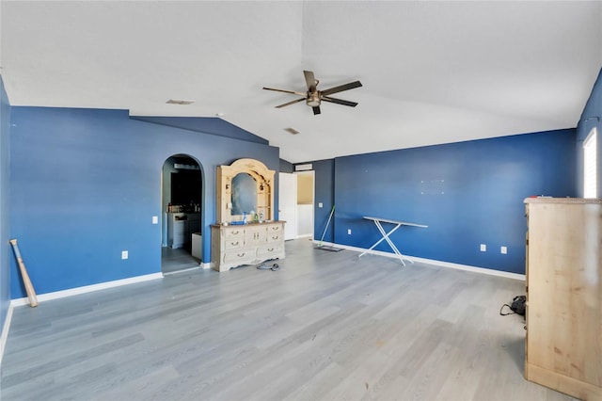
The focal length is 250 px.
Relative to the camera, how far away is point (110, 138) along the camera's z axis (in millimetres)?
3570

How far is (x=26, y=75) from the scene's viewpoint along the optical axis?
224cm

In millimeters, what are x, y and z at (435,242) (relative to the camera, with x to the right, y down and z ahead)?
(2571, 797, 4836)

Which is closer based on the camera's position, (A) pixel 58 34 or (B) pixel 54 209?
(A) pixel 58 34

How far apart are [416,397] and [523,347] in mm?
1276

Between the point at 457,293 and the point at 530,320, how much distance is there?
5.49 feet

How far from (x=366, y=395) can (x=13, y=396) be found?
224 centimetres

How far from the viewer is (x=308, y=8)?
1798mm

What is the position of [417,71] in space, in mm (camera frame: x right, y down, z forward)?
(1106, -1232, 2418)

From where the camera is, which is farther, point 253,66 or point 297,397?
point 253,66

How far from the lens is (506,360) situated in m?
2.01

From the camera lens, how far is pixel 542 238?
181 cm

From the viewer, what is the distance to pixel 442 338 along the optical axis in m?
2.32

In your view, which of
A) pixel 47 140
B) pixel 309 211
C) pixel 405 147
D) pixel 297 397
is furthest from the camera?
pixel 309 211

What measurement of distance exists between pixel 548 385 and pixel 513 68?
2.36m

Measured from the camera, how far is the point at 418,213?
199 inches

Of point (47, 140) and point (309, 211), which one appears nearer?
point (47, 140)

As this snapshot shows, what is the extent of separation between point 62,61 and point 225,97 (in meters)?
1.74

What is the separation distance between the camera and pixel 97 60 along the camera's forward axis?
6.98 feet

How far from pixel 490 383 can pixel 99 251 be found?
14.7 feet

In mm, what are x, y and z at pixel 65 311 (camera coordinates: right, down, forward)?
(-2629, 1233, 2832)

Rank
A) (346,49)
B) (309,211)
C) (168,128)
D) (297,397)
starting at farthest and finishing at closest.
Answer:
(309,211) → (168,128) → (346,49) → (297,397)

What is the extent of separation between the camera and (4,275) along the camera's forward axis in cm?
244
